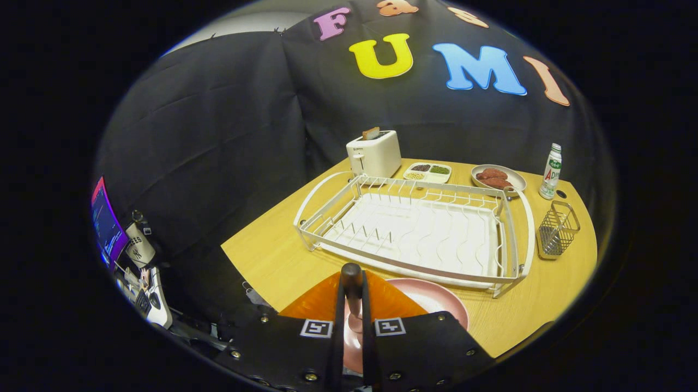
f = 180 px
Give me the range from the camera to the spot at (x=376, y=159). approximately 54.0 centimeters
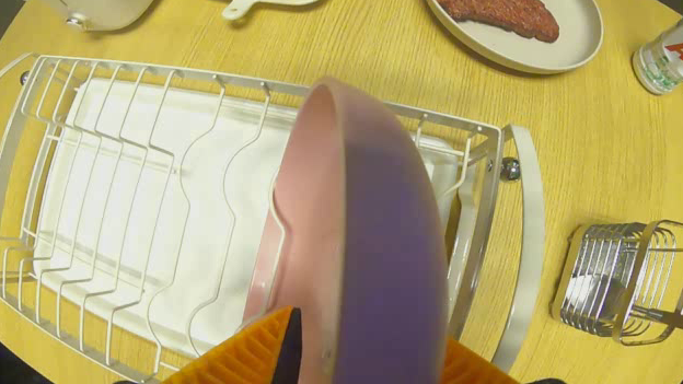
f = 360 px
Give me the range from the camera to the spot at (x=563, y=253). approximately 25.4 centimeters
